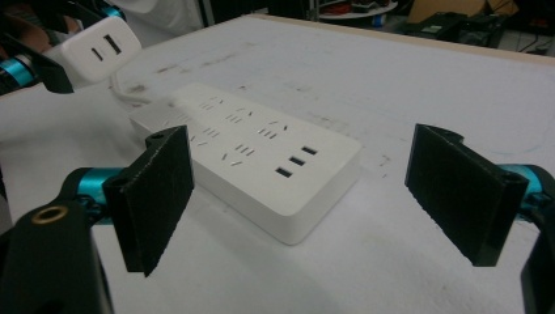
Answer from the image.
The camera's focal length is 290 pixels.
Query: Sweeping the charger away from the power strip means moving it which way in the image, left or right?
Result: Left
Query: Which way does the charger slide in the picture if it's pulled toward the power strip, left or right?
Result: Right
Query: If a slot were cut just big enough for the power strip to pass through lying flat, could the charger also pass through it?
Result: Yes
